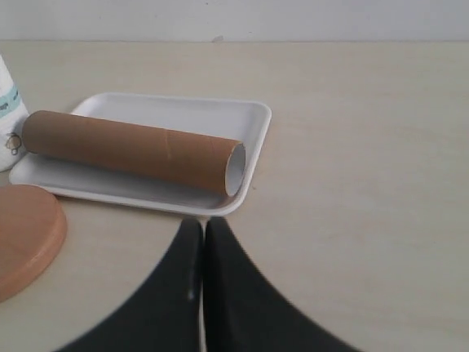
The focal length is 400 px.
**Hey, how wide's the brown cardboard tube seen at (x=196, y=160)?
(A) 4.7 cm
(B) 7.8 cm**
A

